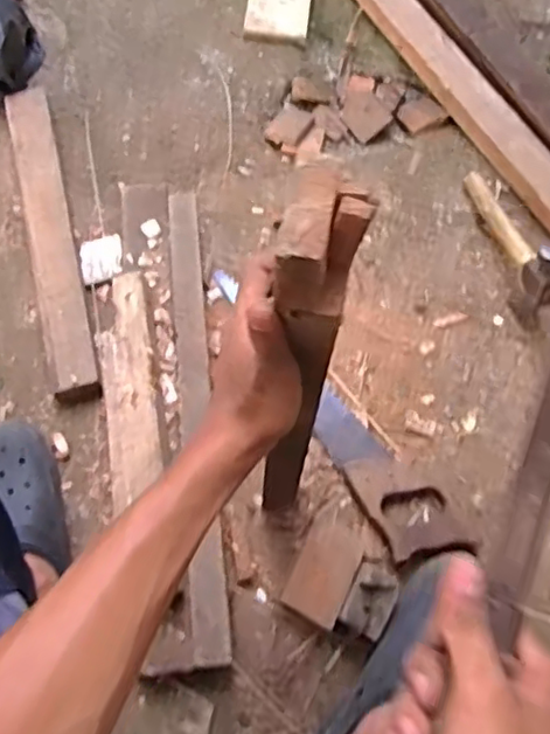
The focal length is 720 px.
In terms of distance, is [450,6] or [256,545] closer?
[256,545]

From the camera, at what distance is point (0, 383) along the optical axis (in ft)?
2.988

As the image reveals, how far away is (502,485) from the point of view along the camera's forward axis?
2.992 feet

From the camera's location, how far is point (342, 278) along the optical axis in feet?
1.303

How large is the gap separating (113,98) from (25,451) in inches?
21.06

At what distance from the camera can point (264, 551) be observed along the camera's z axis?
2.885 feet

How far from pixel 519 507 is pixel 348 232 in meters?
0.623

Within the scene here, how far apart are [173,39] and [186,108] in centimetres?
13.5

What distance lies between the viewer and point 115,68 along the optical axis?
1.034m

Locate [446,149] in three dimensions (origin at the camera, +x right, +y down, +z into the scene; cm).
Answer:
(25.3, -32.6, 103.8)

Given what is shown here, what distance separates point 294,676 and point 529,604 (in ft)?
0.888

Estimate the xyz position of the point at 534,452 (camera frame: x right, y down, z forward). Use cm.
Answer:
(30.6, 9.0, 92.2)

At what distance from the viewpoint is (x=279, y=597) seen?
0.867 m

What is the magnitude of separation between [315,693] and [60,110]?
2.654 ft

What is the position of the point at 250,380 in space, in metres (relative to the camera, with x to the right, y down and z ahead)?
(-0.016, 0.004, 0.450)

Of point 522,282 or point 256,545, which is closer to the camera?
point 256,545

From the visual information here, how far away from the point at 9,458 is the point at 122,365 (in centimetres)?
15.5

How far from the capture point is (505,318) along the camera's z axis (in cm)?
96.1

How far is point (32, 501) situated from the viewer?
79.9 centimetres

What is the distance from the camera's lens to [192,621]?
31.48 inches
